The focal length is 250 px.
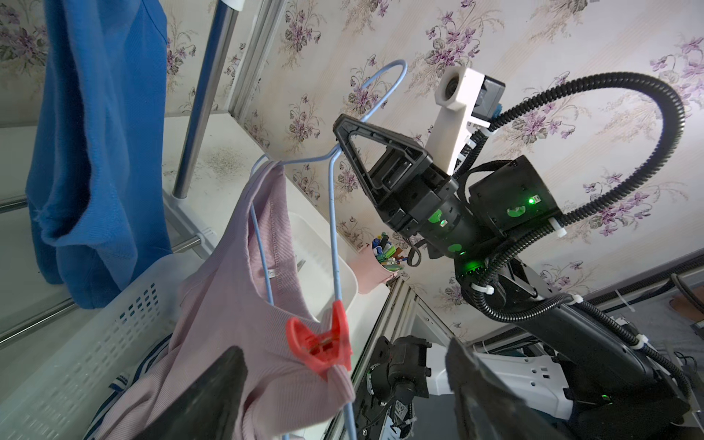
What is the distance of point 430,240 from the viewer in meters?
0.261

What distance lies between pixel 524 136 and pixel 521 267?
0.368 m

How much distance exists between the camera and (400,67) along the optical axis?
23.06 inches

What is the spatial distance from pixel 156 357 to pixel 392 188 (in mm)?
381

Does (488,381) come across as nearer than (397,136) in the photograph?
Yes

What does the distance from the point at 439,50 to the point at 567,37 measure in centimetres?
22.4

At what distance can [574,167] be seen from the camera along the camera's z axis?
51.2 centimetres

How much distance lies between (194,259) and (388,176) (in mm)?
302

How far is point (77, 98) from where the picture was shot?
5.25 inches

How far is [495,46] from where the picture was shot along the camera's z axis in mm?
501

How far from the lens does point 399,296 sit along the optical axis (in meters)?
0.734

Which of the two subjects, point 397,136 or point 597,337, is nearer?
point 397,136

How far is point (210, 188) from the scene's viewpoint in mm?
564

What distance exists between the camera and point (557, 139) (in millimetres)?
509

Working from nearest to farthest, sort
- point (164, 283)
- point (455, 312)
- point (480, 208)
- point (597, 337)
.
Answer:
1. point (480, 208)
2. point (597, 337)
3. point (164, 283)
4. point (455, 312)

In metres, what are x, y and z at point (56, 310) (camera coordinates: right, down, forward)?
(-0.371, 0.111, 0.313)

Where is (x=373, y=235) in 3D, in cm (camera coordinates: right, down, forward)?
(8.2, 5.6, 78.2)
